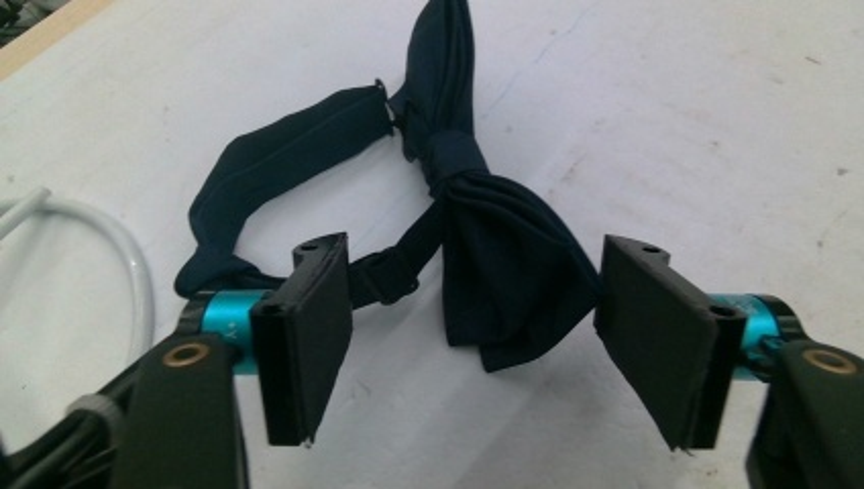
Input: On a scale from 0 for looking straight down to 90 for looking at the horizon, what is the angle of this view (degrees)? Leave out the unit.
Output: 25
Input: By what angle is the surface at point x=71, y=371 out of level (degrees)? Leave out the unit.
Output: 0
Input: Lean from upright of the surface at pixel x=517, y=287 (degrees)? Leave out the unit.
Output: 65
